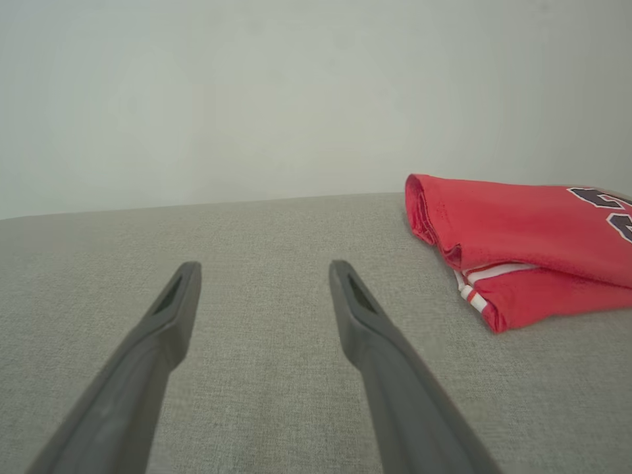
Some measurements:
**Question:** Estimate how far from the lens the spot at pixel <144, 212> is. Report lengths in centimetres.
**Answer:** 43.3

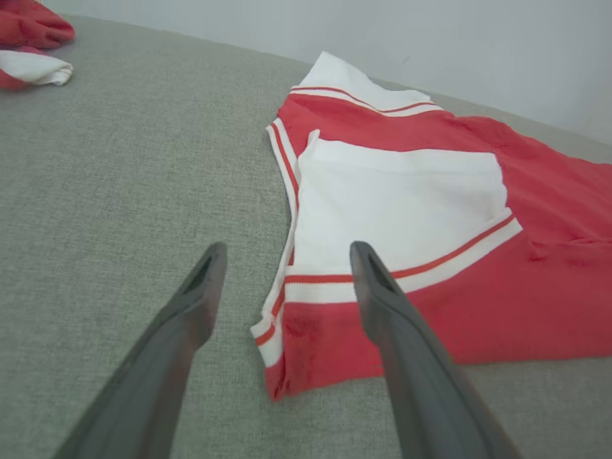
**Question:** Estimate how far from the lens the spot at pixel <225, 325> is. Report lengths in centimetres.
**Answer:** 13.6

